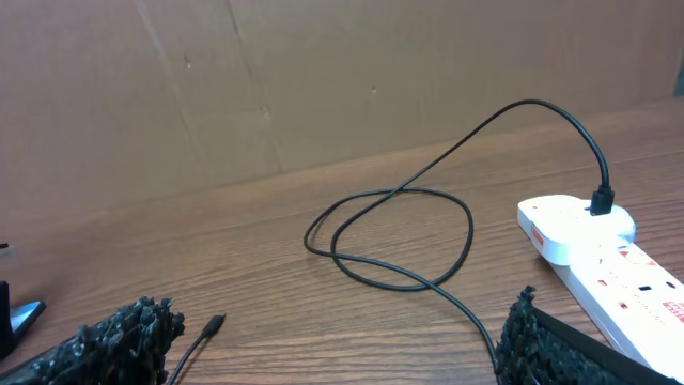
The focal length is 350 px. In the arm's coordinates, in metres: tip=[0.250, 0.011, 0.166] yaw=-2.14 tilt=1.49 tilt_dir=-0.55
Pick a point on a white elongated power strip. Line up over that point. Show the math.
White elongated power strip: at (627, 293)
Spot straight below the gripper: below the image
Offset right in the image: about 0.178 m
Offset up in the image: about 0.115 m
Image right, in the arm's axes = (cos(yaw), sin(yaw)) = (cos(-2.14), sin(-2.14)) = (-0.539, -0.842)
Image up, in the arm's axes = (-sin(yaw), cos(yaw)) = (0.842, -0.539)
Move = offset right * image right + offset up * image up = 0.178 * (-0.539, -0.842) + 0.115 * (0.842, -0.539) = (0.001, -0.212) m
Target = tip + move = (0.250, 0.011) + (0.001, -0.212) = (0.251, -0.201) m
Distance to move = sqrt(0.001^2 + (-0.212)^2) = 0.212 m
Lined up already (within 0.02 m)? 0.212 >= 0.02, so no
